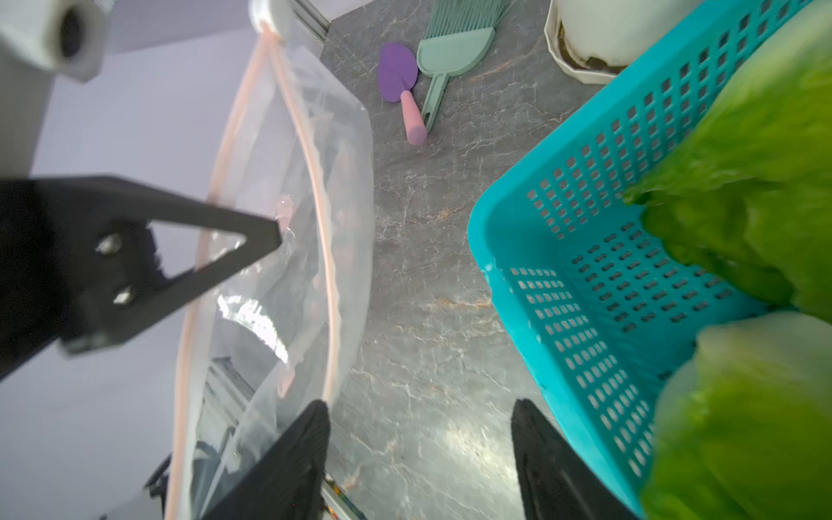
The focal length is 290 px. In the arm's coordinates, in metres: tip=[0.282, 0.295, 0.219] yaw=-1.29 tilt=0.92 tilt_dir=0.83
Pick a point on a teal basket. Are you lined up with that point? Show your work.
Teal basket: pixel (602, 309)
Spot straight below the gripper: (550, 373)
Offset right in the picture ≈ 0.045 m
Offset up in the picture ≈ 0.049 m
Picture right, in the arm's axes = (cos(yaw), sin(yaw)) = (cos(-1.29), sin(-1.29)) = (0.277, -0.961)
Picture up, in the arm's axes = (-sin(yaw), cos(yaw)) = (0.961, 0.277)
Move = offset right × picture right + offset up × picture up = 0.045 × (0.277, -0.961) + 0.049 × (0.961, 0.277) = (0.060, -0.030) m
New position = tip + move = (0.282, 0.295) + (0.060, -0.030) = (0.342, 0.265) m
Distance to move = √(0.060² + (-0.030)²) = 0.067 m
Lined up (within 0.02 m)? 0.067 ≥ 0.02, so no
